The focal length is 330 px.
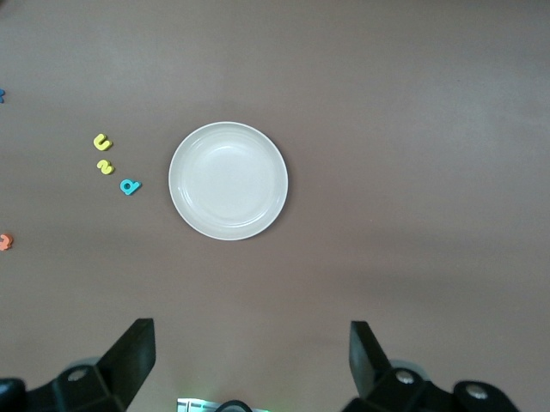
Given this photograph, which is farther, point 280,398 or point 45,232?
point 280,398

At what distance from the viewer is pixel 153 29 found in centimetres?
52.9

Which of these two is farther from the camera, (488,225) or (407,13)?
(488,225)

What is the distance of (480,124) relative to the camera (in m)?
0.543

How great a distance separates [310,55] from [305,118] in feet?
0.326

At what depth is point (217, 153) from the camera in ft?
1.846

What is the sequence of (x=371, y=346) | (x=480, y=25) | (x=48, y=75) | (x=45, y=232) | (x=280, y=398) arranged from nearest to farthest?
(x=371, y=346) → (x=480, y=25) → (x=48, y=75) → (x=45, y=232) → (x=280, y=398)

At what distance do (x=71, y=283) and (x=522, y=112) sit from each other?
852 mm

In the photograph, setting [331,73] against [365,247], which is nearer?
[331,73]

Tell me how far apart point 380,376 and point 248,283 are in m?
0.519

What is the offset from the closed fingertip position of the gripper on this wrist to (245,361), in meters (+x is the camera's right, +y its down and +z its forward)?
(-0.052, 0.245, 0.488)

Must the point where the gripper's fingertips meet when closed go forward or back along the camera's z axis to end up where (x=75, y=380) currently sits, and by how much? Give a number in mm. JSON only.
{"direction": "back", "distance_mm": 64}

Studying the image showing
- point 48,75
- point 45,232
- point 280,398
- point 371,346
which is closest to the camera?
point 371,346

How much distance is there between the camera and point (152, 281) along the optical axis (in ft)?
2.042

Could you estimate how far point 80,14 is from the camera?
0.528 meters

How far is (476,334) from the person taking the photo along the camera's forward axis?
62.1 cm

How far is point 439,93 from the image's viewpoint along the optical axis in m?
0.535

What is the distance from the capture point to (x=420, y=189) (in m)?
0.569

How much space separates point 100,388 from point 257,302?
542mm

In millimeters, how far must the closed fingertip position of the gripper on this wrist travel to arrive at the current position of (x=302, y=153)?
430

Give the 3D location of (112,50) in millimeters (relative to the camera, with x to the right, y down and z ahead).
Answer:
(-269, -257, 538)

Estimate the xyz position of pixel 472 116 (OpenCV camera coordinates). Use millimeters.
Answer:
(320, -150, 541)

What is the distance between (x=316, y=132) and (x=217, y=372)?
19.78 inches

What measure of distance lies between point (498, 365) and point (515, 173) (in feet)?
1.212

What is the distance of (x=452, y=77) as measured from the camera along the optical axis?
0.529m

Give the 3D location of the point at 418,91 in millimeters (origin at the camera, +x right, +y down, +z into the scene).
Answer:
(228, -188, 535)

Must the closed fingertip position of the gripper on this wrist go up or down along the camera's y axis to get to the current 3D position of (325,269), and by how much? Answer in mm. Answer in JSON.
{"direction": "down", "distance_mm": 54}
